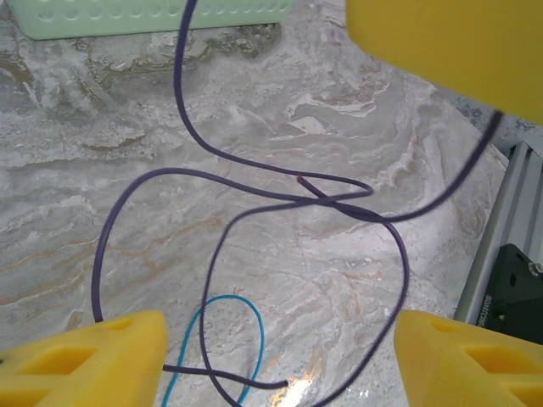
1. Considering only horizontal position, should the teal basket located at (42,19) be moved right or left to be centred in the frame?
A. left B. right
B
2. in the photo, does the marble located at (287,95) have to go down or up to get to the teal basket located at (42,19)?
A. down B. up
B
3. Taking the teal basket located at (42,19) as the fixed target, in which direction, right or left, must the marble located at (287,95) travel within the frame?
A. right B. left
B
